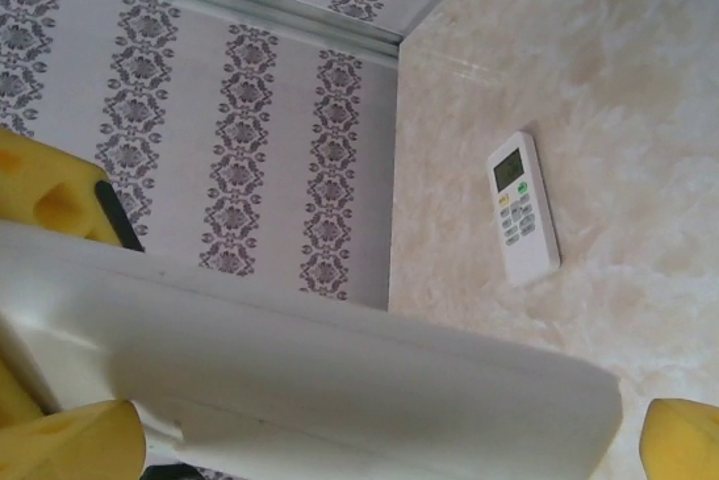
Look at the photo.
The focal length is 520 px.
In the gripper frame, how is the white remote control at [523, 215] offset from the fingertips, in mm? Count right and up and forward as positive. (112, -105, 327)
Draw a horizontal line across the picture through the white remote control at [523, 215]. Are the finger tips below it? yes
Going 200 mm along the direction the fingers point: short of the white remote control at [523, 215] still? yes
